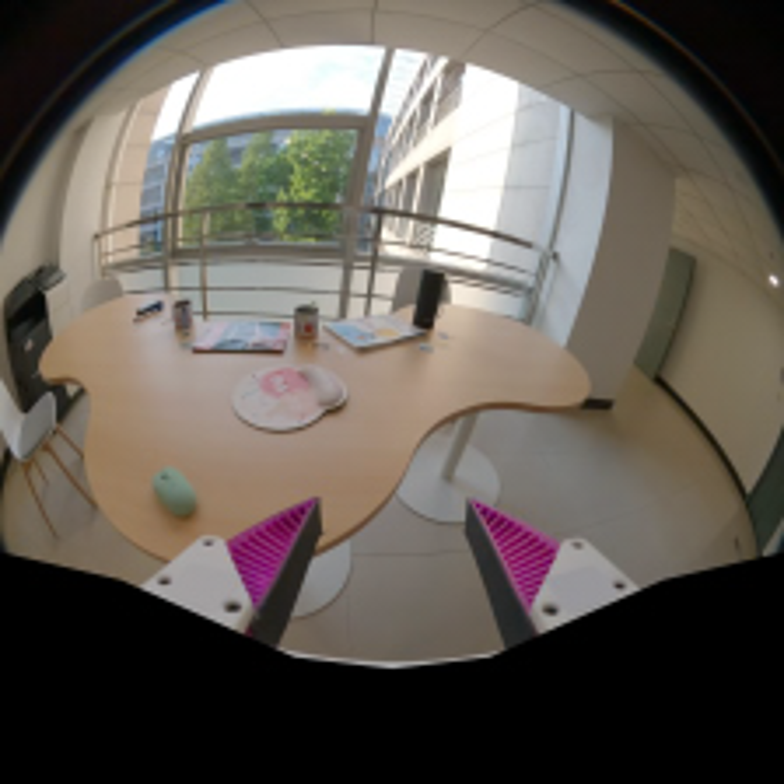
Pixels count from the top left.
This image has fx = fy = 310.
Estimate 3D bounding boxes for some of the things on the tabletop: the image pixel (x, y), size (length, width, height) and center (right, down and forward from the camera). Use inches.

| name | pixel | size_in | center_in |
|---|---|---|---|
| green computer mouse | [176, 495] | [3.5, 2.0, 1.3] | [-12.9, 6.1, 13.9] |

